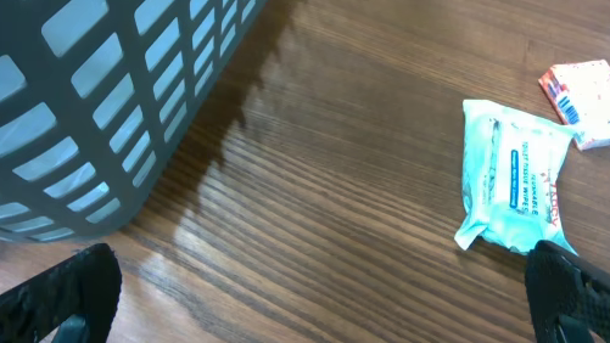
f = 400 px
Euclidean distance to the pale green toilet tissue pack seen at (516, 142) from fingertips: 22.9 cm.
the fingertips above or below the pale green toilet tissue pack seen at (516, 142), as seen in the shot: Below.
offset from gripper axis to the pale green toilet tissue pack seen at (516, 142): Right 13.6 cm, then down 6.2 cm.
